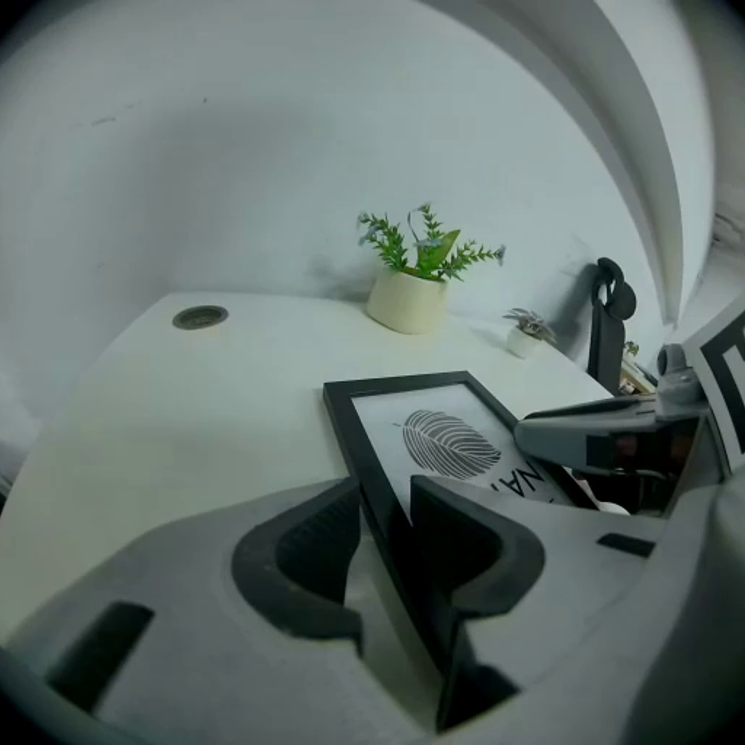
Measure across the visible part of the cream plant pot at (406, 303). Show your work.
Real size ≈ 11.4 cm
Opposite edges: (369, 295), (444, 312)
Size in the image = √((444 - 369)² + (312 - 295)²) = 77 px
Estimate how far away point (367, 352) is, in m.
0.24
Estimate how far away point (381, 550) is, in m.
0.10
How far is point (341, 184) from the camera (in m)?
0.26
